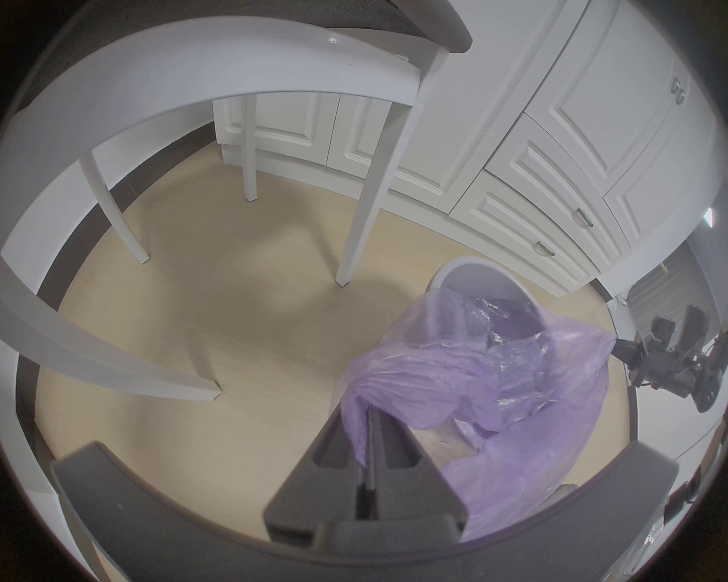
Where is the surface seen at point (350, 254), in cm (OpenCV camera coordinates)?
(-2.4, -6.6, 34.5)

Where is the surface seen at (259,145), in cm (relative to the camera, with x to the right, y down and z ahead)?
(-31.6, -44.3, 46.6)

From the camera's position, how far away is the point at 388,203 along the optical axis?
593 millimetres

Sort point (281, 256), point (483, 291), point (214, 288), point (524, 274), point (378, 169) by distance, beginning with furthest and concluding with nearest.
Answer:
point (524, 274) → point (281, 256) → point (214, 288) → point (483, 291) → point (378, 169)

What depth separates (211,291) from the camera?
336 mm

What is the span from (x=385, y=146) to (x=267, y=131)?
49.0 cm

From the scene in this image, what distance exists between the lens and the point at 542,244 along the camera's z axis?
53.8 centimetres

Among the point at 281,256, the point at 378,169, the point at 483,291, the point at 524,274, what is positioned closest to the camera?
the point at 378,169

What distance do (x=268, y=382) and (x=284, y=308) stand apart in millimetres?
141

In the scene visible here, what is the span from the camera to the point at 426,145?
413 millimetres

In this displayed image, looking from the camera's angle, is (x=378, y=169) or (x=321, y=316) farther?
(x=321, y=316)

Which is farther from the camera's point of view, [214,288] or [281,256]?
[281,256]

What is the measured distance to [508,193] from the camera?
448mm

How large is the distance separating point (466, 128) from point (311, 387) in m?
0.648

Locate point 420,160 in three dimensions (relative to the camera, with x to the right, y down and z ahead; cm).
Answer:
(14.8, -34.7, 45.1)

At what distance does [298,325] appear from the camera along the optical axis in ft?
1.185

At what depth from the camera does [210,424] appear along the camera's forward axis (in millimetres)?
229

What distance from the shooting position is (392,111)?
15.6 centimetres

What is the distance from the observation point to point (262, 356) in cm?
31.4

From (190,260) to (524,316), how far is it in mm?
624

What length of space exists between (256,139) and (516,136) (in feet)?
2.315

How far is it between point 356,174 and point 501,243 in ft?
1.774
